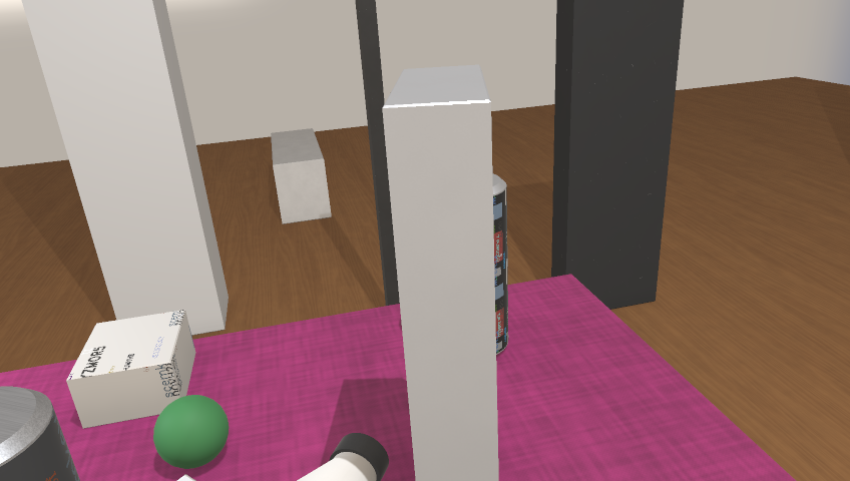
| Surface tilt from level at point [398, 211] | 90 deg |
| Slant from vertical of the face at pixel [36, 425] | 45 deg |
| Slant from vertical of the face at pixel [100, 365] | 90 deg |
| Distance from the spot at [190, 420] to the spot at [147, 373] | 7.5cm |
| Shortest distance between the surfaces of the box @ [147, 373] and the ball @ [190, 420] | 3.4cm |
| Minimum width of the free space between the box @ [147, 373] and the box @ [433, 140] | 17.4cm |
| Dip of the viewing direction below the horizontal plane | 23 deg |
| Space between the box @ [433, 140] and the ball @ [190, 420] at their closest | 12.1cm |
